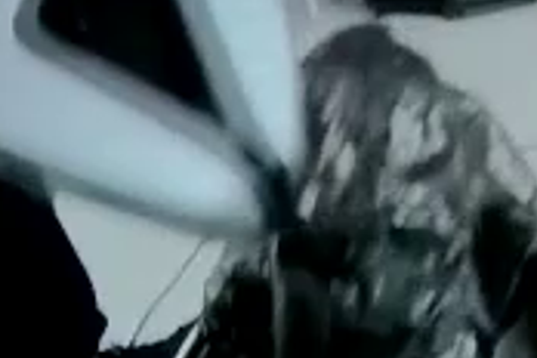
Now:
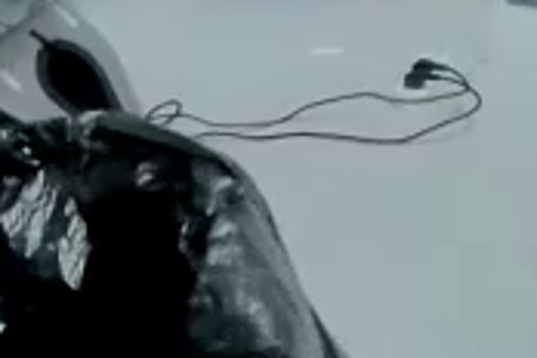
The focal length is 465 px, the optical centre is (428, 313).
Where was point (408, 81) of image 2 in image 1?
out of view
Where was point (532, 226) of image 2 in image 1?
out of view
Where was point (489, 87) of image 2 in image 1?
out of view
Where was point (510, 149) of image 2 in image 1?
out of view
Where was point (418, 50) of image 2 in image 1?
out of view
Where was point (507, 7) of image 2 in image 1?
out of view
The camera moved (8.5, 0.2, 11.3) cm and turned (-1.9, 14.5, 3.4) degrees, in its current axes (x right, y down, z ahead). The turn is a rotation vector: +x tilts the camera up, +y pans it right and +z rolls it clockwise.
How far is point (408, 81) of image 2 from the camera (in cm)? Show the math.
In image 1: out of view, so can't triangulate
Depth ≈ 72.2 cm
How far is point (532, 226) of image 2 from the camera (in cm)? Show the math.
In image 1: out of view, so can't triangulate
Depth ≈ 56.2 cm
